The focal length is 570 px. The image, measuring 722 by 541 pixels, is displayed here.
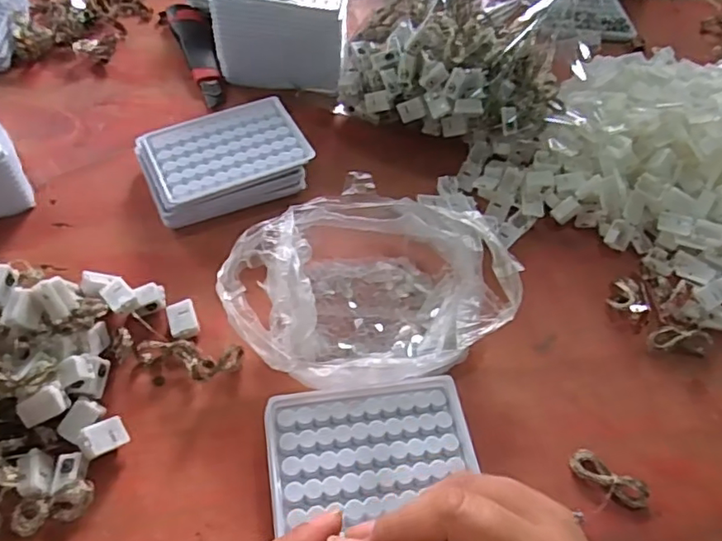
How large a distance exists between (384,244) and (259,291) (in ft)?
0.424

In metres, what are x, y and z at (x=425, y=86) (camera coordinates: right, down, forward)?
(0.059, -0.171, 0.527)

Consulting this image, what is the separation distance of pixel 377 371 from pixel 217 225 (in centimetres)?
20.4

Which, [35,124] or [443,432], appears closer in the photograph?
[443,432]

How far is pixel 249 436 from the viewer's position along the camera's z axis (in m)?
0.393

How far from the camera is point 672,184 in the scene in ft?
1.721

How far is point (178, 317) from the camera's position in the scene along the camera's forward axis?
0.428 meters

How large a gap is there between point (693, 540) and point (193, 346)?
362 millimetres

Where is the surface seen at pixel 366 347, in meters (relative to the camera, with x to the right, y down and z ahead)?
(0.004, 0.058, 0.437)

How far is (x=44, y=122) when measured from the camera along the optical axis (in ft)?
1.831

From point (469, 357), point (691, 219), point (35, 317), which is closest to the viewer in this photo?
point (35, 317)

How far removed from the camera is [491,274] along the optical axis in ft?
1.429

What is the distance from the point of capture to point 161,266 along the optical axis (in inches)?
18.32

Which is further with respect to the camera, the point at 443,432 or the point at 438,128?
the point at 438,128

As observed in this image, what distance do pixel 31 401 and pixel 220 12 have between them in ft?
1.279

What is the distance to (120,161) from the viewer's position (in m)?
0.540

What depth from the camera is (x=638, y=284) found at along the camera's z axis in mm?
484

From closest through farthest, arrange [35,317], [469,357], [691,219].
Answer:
[35,317]
[469,357]
[691,219]

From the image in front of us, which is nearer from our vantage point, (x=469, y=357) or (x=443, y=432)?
(x=443, y=432)

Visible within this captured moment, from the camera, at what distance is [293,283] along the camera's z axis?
0.406 meters

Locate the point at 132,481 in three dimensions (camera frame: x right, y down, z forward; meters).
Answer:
(-0.146, 0.135, 0.369)

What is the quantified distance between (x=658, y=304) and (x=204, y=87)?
1.606 feet

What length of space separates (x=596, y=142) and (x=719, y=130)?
11.0 cm
